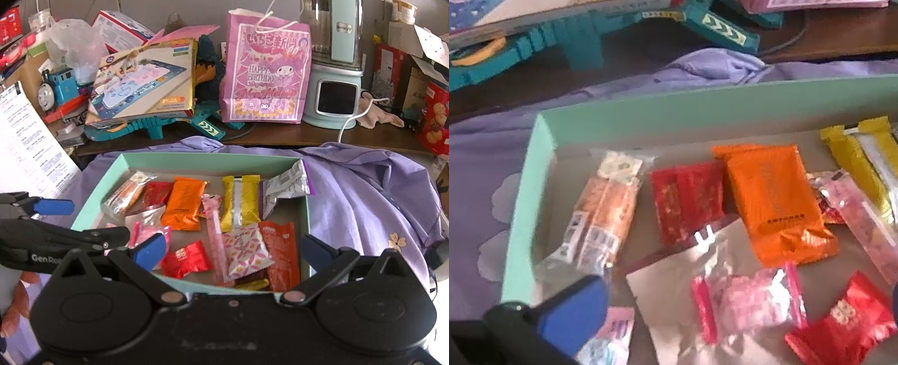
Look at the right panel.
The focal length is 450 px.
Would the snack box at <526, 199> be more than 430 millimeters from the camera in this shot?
No
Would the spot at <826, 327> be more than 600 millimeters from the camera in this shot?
No
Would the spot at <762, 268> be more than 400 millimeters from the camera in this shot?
No
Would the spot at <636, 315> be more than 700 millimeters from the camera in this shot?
No
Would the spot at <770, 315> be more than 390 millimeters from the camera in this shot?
No
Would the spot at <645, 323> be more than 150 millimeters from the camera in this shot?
Yes
